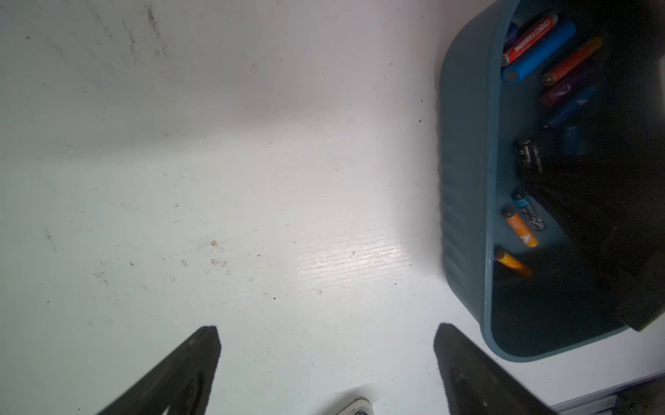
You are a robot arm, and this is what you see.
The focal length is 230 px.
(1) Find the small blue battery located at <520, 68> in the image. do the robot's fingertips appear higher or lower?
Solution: lower
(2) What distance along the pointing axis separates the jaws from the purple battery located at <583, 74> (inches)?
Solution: 5.5 inches
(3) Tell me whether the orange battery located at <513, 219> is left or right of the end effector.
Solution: right
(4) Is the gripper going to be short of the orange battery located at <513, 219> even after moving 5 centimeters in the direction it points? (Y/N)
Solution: Y
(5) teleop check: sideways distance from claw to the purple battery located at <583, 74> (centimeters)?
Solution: 19.5 centimeters right
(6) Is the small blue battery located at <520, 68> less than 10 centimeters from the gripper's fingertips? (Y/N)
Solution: N
